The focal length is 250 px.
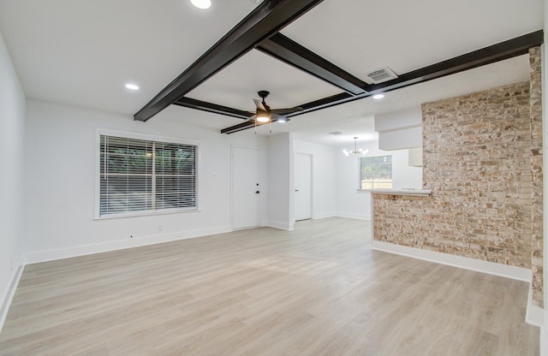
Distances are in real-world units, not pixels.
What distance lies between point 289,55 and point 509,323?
3.16m

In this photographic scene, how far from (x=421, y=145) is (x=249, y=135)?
13.4 ft

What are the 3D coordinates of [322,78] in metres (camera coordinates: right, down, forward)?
(0.57, -1.17, 2.89)

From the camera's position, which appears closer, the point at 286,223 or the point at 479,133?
the point at 479,133

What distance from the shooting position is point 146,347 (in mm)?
1897

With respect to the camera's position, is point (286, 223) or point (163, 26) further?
point (286, 223)

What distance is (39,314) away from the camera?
2.38m

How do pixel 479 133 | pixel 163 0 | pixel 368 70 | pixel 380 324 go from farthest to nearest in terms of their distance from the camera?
pixel 479 133
pixel 368 70
pixel 380 324
pixel 163 0

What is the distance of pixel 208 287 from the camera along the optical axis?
296 cm

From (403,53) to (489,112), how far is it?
1882mm

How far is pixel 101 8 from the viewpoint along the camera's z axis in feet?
6.13

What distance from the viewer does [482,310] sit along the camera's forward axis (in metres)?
2.42

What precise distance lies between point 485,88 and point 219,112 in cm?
398

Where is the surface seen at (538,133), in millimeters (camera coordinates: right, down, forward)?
(2398, -400, 2240)

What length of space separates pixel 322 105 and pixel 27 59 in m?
3.71

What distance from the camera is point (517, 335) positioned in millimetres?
2037

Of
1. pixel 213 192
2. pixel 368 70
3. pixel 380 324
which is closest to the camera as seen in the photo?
pixel 380 324

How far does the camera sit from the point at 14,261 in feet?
10.5

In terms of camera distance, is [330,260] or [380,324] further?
[330,260]

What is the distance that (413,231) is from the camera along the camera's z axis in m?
4.08

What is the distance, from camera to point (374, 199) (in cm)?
457

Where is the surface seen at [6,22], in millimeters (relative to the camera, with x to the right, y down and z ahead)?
(-2198, -1277, 2027)

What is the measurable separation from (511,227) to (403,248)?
1434 millimetres
